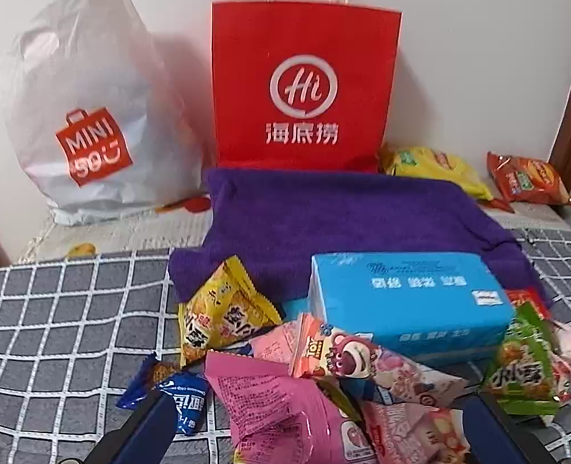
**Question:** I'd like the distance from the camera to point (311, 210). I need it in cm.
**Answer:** approx. 43.9 centimeters

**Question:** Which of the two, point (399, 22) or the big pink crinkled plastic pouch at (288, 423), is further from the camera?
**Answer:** point (399, 22)

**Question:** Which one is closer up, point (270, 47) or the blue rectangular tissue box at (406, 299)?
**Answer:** the blue rectangular tissue box at (406, 299)

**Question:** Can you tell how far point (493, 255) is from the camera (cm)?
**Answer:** approx. 35.0 centimeters

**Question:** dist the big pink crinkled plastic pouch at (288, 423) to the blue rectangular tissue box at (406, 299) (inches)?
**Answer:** approx. 4.8 inches

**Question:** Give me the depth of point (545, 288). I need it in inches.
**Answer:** approx. 12.5 inches

